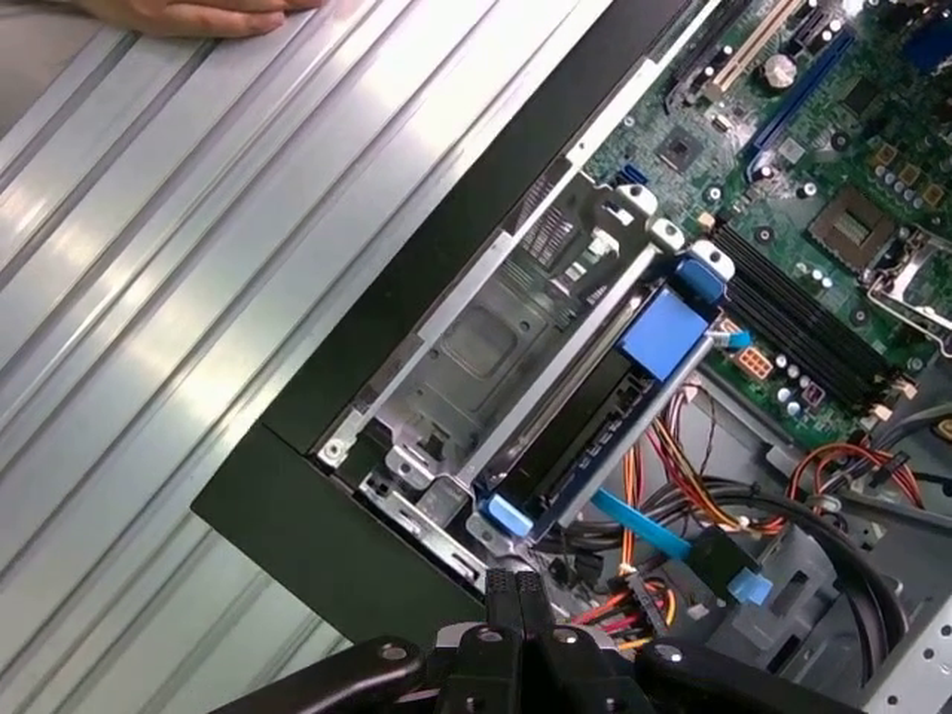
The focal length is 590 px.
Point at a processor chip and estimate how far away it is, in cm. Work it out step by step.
Location: (851, 226)
Endpoints: (827, 206), (878, 251)
Size in the image = sqrt((878 - 827)**2 + (251 - 206)**2) = 68 px
Physical size ~ 4.1 cm
Depth = focal length * physical size / size in the image = 590 * 4.1 / 68 = 35.6 cm
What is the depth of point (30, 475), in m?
0.351
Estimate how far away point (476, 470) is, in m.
0.204
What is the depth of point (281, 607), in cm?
35.3
